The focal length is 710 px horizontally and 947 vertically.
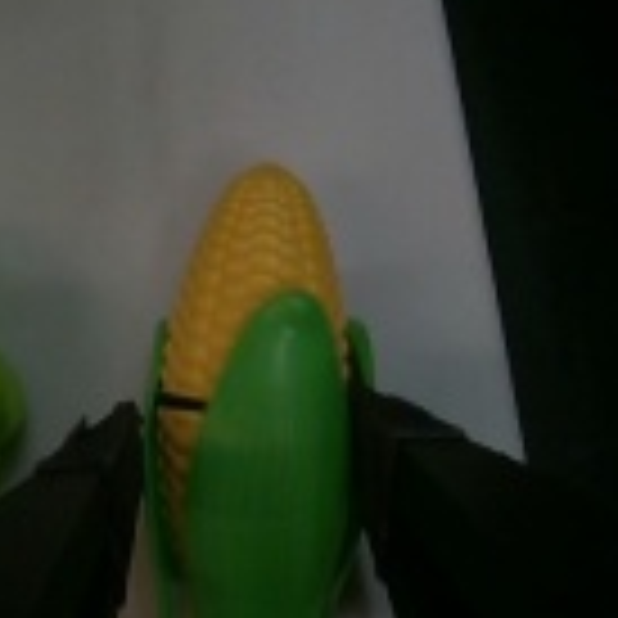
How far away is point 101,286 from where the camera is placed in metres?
0.171

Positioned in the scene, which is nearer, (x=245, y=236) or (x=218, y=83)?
(x=245, y=236)

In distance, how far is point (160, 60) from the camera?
181 mm

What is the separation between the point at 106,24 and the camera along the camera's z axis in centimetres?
18.1

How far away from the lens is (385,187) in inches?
7.08

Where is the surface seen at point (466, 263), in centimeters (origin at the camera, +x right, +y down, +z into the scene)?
(3.7, -0.8, 17.8)

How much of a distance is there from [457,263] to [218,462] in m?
0.078

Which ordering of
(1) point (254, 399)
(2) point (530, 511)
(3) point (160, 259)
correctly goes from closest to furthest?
(2) point (530, 511)
(1) point (254, 399)
(3) point (160, 259)

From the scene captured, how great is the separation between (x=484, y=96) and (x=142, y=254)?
91 millimetres

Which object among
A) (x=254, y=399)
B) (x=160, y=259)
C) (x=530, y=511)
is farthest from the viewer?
(x=160, y=259)

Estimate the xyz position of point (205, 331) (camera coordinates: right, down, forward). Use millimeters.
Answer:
(-20, 3, 136)

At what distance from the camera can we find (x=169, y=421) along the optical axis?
0.135m

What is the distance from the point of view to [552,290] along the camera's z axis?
182mm

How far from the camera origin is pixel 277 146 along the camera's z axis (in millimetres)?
179

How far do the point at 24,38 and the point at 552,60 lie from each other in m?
0.136

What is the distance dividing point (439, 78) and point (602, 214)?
0.047 metres

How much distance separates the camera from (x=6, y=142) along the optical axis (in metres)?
0.175

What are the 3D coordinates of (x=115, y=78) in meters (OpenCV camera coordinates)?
(-0.050, -0.045, 0.179)

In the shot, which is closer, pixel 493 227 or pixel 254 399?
pixel 254 399

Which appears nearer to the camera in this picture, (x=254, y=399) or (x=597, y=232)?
(x=254, y=399)

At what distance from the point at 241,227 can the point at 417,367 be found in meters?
0.055

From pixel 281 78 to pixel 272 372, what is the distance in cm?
7.7

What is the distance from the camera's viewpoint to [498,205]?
18.4 centimetres
